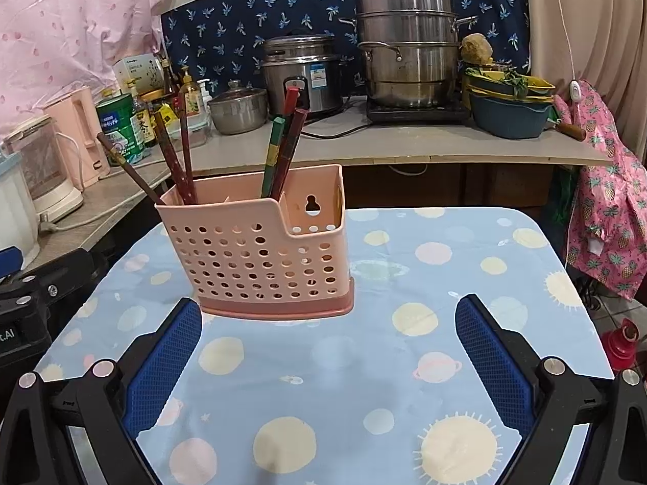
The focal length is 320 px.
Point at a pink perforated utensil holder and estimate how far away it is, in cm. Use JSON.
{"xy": [266, 258], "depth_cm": 29.4}
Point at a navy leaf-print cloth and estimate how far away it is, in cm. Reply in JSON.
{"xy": [215, 34], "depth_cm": 106.3}
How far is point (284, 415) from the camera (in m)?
0.230
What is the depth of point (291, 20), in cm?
100.4
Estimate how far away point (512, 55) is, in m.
0.855
